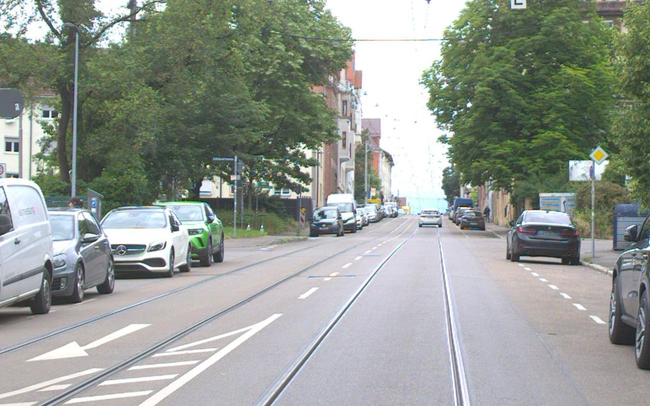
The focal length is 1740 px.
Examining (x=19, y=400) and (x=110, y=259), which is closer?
(x=19, y=400)

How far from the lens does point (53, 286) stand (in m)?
23.6

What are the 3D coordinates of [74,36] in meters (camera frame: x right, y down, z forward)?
(-9.75, -6.45, 67.85)

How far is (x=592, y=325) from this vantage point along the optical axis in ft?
72.8

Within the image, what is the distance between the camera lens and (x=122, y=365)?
52.6 feet

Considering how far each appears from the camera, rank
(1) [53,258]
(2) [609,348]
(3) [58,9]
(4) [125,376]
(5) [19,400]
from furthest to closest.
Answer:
(3) [58,9]
(1) [53,258]
(2) [609,348]
(4) [125,376]
(5) [19,400]

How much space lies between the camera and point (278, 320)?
21.5 m

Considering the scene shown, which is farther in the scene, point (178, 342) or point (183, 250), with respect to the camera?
point (183, 250)

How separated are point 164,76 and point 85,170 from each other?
5933 mm

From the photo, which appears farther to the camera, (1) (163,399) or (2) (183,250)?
(2) (183,250)

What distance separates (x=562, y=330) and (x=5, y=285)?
266 inches

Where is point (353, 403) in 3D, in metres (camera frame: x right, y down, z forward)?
(0.22, 1.48, 12.88)

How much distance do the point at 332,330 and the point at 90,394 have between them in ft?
22.0

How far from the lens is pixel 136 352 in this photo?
56.1 feet

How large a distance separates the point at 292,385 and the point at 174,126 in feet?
188

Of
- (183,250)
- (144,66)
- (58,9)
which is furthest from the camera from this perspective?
(58,9)

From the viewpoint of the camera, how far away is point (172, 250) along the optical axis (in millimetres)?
34646

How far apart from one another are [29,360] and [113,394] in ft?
9.64

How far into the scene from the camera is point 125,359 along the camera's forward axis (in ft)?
54.1

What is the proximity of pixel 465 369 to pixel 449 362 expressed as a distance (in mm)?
668

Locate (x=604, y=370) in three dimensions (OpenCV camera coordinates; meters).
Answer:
(2.60, 1.55, 16.15)

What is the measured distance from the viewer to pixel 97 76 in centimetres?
7325

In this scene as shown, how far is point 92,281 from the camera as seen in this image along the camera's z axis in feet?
87.6
